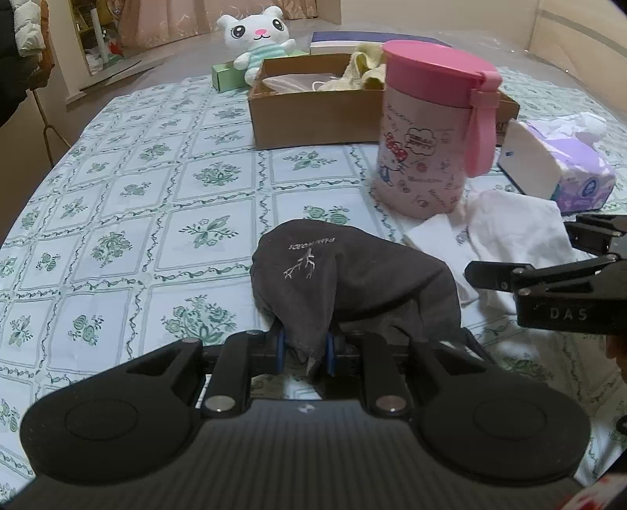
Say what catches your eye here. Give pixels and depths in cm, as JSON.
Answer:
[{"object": "flowery tablecloth", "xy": [129, 219], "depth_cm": 25.6}, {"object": "dark sock", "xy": [353, 274], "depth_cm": 14.7}]

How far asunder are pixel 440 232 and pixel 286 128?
0.192 m

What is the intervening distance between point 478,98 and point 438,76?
3.0 cm

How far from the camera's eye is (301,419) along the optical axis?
0.176 ft

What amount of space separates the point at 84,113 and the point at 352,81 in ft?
5.128

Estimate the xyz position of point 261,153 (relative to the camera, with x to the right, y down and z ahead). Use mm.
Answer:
(-50, -107, 314)

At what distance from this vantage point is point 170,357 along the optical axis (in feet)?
0.264

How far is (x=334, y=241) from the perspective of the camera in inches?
6.22

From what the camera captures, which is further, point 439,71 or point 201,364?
point 439,71

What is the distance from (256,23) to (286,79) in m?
0.203

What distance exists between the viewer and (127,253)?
22.6 centimetres

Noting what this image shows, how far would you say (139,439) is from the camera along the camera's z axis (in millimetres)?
41

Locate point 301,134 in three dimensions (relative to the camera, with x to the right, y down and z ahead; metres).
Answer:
(-0.005, -0.126, 0.306)

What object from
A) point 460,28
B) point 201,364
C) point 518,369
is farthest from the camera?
point 460,28

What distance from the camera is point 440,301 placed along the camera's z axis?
0.506 feet

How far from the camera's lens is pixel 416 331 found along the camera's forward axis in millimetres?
149

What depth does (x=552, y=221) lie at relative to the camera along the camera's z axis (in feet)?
0.585

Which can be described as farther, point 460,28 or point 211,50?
point 460,28
